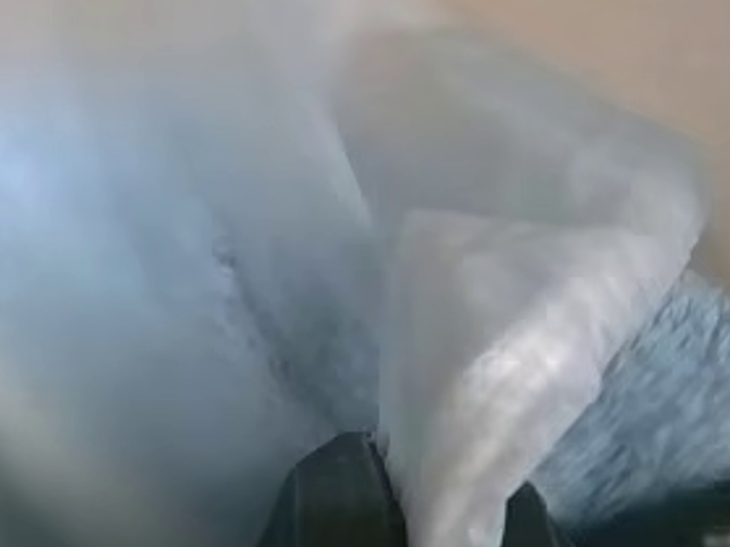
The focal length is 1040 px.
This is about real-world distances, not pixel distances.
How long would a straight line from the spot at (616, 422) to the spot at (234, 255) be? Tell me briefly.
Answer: Straight line: 4.6 centimetres.
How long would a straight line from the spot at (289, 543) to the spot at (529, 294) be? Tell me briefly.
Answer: Straight line: 2.5 centimetres.
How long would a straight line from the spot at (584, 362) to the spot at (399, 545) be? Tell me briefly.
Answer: Straight line: 2.1 centimetres.
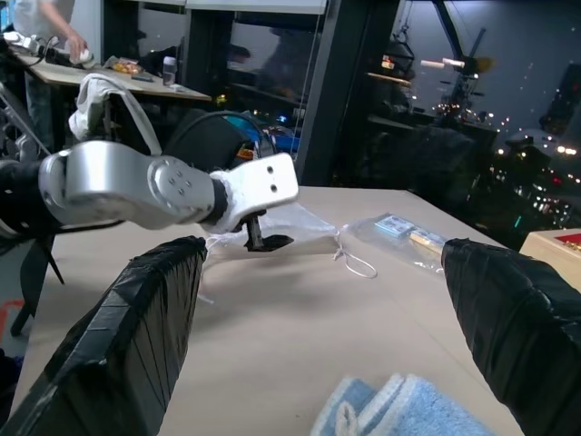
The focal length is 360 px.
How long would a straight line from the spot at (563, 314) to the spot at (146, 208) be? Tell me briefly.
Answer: Straight line: 25.9 centimetres.
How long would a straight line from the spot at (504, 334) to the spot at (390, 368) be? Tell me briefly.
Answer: Straight line: 28.7 centimetres.
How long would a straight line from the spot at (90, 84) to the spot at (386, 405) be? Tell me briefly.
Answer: Straight line: 151.6 centimetres.
